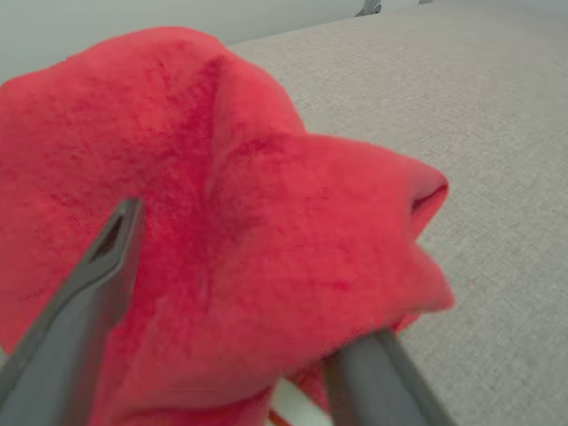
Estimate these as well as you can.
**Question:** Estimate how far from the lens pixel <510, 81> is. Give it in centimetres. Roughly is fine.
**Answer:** roughly 41 centimetres

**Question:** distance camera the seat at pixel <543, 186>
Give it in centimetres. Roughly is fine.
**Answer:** roughly 29 centimetres

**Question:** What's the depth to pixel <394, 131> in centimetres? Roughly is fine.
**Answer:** roughly 31 centimetres

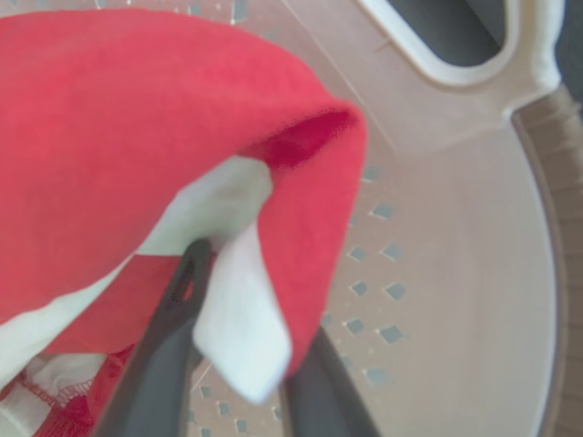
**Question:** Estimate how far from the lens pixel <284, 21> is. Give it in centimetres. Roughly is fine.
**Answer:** roughly 11 centimetres

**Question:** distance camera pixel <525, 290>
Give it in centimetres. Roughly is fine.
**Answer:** roughly 9 centimetres

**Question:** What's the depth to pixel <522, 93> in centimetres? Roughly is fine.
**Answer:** roughly 8 centimetres

